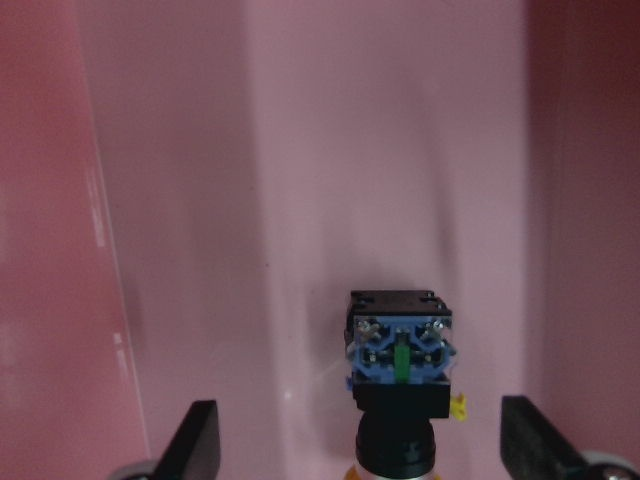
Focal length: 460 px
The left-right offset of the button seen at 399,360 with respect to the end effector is 14 millimetres right.
